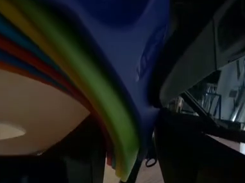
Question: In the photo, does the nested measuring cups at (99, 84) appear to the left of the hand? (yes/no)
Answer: yes

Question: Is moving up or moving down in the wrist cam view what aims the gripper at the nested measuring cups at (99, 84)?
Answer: up

